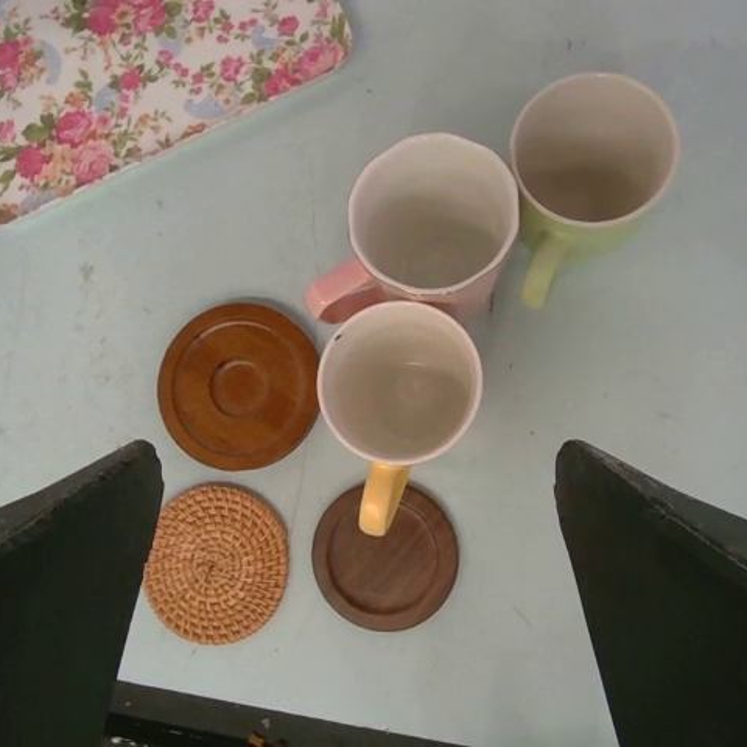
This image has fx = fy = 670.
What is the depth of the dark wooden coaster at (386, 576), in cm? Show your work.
Real size ≈ 8.8 cm
Edge pixels: (313, 558), (458, 558)
Size in the image = 458 - 313 = 145 px
Depth = focal length · real size / size in the image = 670 · 8.8 / 145 = 40.7 cm
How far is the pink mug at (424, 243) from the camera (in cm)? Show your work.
Real size ≈ 8.0 cm
Edge pixels: (349, 210), (497, 276)
Size in the image = √((497 - 349)² + (276 - 210)²) = 162 px
Depth = focal length · real size / size in the image = 670 · 8.0 / 162 = 33.1 cm
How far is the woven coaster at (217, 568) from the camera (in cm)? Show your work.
Real size ≈ 10.1 cm
Edge pixels: (197, 643), (239, 488)
Size in the image = √((239 - 197)² + (643 - 488)²) = 161 px
Depth = focal length · real size / size in the image = 670 · 10.1 / 161 = 42.0 cm
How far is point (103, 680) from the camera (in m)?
0.12
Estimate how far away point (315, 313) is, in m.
0.35
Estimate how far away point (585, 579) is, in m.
0.13
